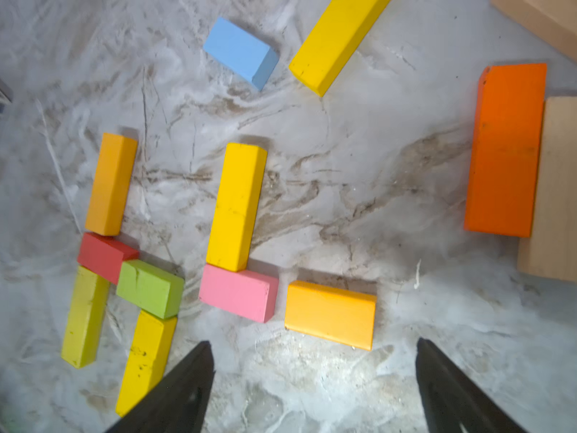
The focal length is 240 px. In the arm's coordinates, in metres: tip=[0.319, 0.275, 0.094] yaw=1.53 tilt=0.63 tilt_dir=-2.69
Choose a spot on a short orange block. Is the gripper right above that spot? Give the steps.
Short orange block: at (331, 314)
Where the gripper would land: (350, 309)
Error right in the picture ≈ -0.013 m
Error up in the picture ≈ -0.005 m
Picture right, in the arm's axes = (cos(yaw), sin(yaw)) = (cos(1.53), sin(1.53)) = (0.041, 0.999)
Picture up, in the arm's axes = (-sin(yaw), cos(yaw)) = (-0.999, 0.041)
Move = error right · picture right + error up · picture up = -0.013 · (0.041, 0.999) + (-0.005) · (-0.999, 0.041) = (0.004, -0.013) m
Goal = tip + move = (0.319, 0.275) + (0.004, -0.013) = (0.323, 0.262) m
Length of the move = √(0.004² + (-0.013)²) = 0.014 m
Lined up (within 0.02 m)? 0.014 < 0.02, so yes
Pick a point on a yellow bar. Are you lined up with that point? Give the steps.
Yellow bar: at (235, 206)
Where the gripper would land: (350, 309)
Error right in the picture ≈ -0.087 m
Error up in the picture ≈ 0.064 m
Picture right, in the arm's axes = (cos(yaw), sin(yaw)) = (cos(1.53), sin(1.53)) = (0.041, 0.999)
Picture up, in the arm's axes = (-sin(yaw), cos(yaw)) = (-0.999, 0.041)
Move = error right · picture right + error up · picture up = -0.087 · (0.041, 0.999) + 0.064 · (-0.999, 0.041) = (-0.068, -0.084) m
Goal = tip + move = (0.319, 0.275) + (-0.068, -0.084) = (0.251, 0.191) m
Length of the move = √((-0.068)² + (-0.084)²) = 0.108 m
Lined up (within 0.02 m)? 0.108 ≥ 0.02, so no
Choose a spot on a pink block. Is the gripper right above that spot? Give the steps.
Pink block: at (238, 293)
Where the gripper would land: (350, 309)
Error right in the picture ≈ -0.083 m
Error up in the picture ≈ 0.004 m
Picture right, in the arm's axes = (cos(yaw), sin(yaw)) = (cos(1.53), sin(1.53)) = (0.041, 0.999)
Picture up, in the arm's axes = (-sin(yaw), cos(yaw)) = (-0.999, 0.041)
Move = error right · picture right + error up · picture up = -0.083 · (0.041, 0.999) + 0.004 · (-0.999, 0.041) = (-0.007, -0.083) m
Goal = tip + move = (0.319, 0.275) + (-0.007, -0.083) = (0.312, 0.192) m
Length of the move = √((-0.007)² + (-0.083)²) = 0.083 m
Lined up (within 0.02 m)? 0.083 ≥ 0.02, so no
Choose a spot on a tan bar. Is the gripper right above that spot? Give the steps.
Tan bar: at (571, 187)
Where the gripper would land: (350, 309)
Error right in the picture ≈ 0.115 m
Error up in the picture ≈ 0.068 m
Picture right, in the arm's axes = (cos(yaw), sin(yaw)) = (cos(1.53), sin(1.53)) = (0.041, 0.999)
Picture up, in the arm's axes = (-sin(yaw), cos(yaw)) = (-0.999, 0.041)
Move = error right · picture right + error up · picture up = 0.115 · (0.041, 0.999) + 0.068 · (-0.999, 0.041) = (-0.063, 0.118) m
Goal = tip + move = (0.319, 0.275) + (-0.063, 0.118) = (0.256, 0.393) m
Length of the move = √((-0.063)² + 0.118²) = 0.134 m
Lined up (within 0.02 m)? 0.134 ≥ 0.02, so no
